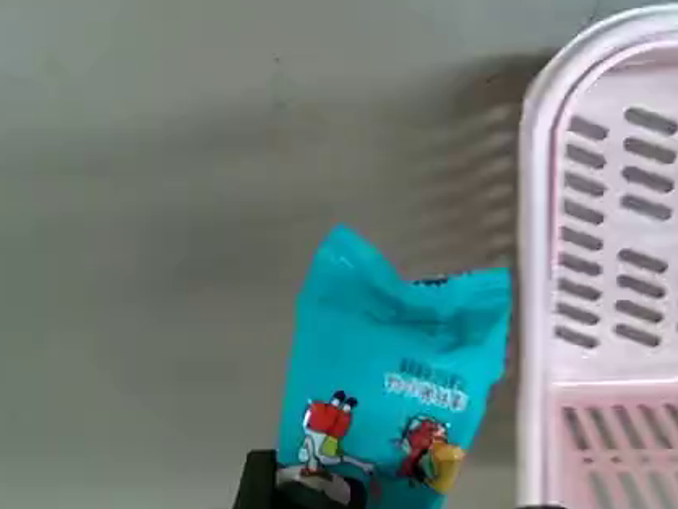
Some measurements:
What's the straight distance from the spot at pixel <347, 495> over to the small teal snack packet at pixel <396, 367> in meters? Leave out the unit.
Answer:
0.030
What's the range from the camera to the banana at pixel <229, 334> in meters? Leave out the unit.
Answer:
Not in this picture.
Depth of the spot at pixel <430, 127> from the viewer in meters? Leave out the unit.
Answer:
0.403
